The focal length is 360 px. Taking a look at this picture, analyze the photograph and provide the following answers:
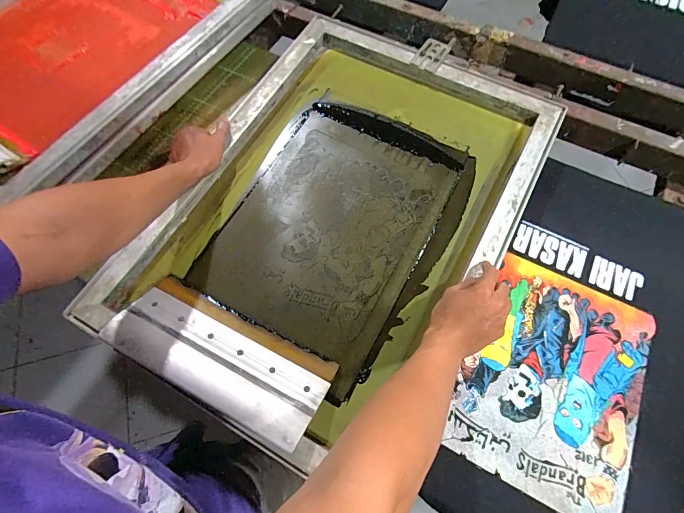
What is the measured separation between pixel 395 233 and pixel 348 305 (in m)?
0.14

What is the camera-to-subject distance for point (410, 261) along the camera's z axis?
0.57m

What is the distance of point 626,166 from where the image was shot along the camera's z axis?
672mm

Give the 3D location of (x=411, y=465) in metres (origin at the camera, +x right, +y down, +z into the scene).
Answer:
(0.051, 0.154, 0.265)

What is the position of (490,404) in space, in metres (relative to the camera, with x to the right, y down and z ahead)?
(0.205, 0.205, 0.495)

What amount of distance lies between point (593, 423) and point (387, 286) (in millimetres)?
332

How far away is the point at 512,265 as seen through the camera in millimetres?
583

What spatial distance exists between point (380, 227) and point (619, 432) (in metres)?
0.43

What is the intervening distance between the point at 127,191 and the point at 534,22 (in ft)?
9.02

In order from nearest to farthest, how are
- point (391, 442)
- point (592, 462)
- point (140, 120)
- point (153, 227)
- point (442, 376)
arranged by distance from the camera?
point (391, 442), point (442, 376), point (592, 462), point (153, 227), point (140, 120)

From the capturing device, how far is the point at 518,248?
60.1 cm

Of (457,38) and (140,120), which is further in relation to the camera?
(457,38)

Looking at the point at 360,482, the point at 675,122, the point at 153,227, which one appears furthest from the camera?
the point at 675,122

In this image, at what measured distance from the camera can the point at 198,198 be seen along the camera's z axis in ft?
1.97

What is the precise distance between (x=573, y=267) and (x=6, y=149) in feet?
3.00

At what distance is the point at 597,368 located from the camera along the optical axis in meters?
0.52

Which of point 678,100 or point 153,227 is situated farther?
point 678,100

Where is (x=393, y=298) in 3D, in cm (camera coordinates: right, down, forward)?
(7.9, 6.4, 55.0)

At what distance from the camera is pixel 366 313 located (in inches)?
21.28

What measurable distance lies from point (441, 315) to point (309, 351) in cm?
19.2

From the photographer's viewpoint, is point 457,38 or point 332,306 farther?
point 457,38

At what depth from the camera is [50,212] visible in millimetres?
335

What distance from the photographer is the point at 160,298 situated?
0.52 meters
